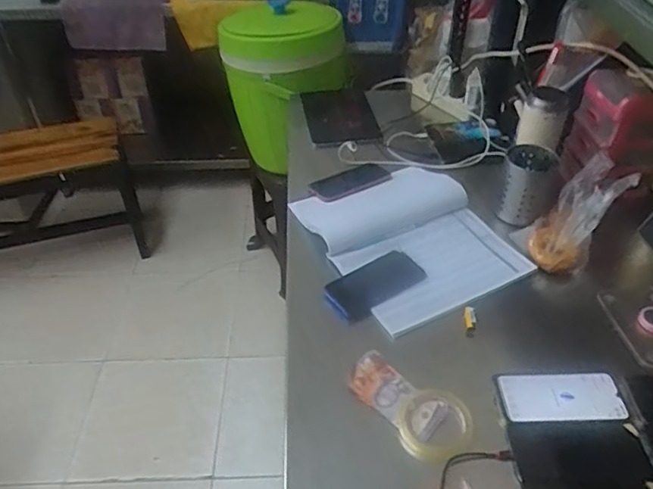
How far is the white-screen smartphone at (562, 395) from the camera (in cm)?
76.6
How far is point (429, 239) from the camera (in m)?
0.992
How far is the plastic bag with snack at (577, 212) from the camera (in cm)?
96.7
